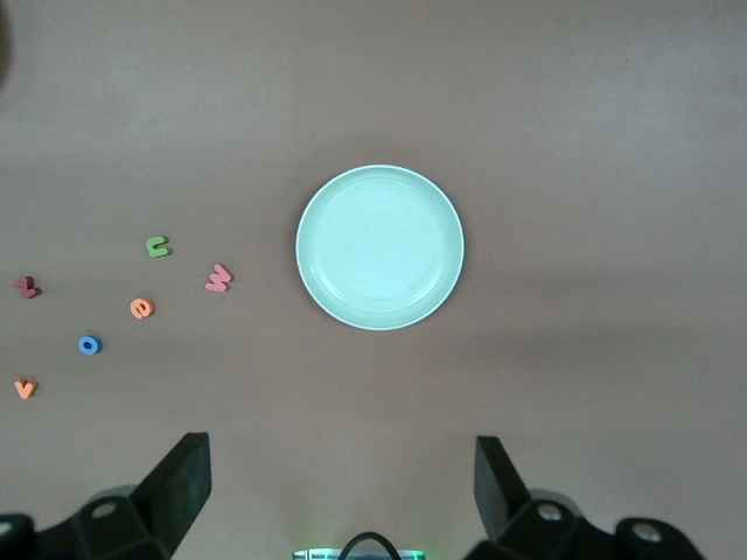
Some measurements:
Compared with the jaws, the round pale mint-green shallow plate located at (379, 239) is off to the right.
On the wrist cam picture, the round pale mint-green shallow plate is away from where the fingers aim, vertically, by 6.5 centimetres up.
